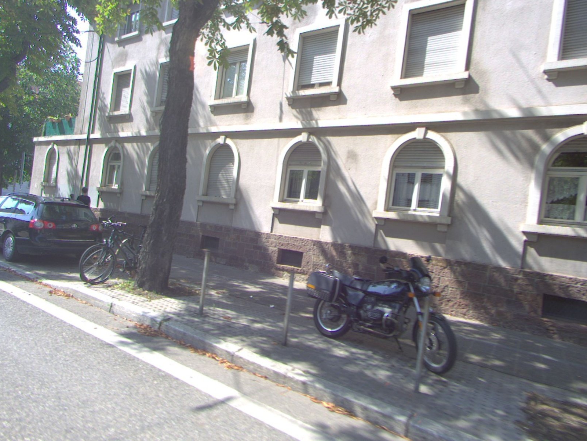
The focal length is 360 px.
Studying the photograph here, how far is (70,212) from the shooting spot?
8.68 meters

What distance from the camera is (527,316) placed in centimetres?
677

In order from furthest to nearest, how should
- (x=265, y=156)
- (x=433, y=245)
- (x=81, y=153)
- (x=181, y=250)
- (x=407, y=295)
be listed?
(x=81, y=153)
(x=181, y=250)
(x=265, y=156)
(x=433, y=245)
(x=407, y=295)

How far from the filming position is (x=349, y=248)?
348 inches

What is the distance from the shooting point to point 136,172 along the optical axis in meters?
13.9

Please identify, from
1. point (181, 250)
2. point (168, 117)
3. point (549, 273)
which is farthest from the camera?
point (181, 250)

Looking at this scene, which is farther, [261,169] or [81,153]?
[81,153]

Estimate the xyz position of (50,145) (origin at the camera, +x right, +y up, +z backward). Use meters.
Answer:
(-11.85, 3.50, -17.79)

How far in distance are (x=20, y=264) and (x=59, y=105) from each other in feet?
69.1

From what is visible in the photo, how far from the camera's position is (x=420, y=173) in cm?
829

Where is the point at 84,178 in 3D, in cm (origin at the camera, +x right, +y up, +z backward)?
(-912, 174, -1588)

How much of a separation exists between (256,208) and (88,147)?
9.90 meters

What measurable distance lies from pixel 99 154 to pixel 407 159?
12.9 metres

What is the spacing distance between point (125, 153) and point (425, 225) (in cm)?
1182

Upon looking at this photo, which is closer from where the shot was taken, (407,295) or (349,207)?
(407,295)

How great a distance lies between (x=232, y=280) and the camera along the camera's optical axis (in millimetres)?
8346

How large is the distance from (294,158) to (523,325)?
21.4 ft

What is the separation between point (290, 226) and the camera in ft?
32.5

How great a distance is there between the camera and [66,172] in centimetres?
1684

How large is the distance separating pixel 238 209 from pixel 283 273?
2468 millimetres

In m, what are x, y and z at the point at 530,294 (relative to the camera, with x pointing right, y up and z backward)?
(4.46, -1.33, -6.78)

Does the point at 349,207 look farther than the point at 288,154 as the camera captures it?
No

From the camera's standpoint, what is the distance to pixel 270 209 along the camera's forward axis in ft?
33.8
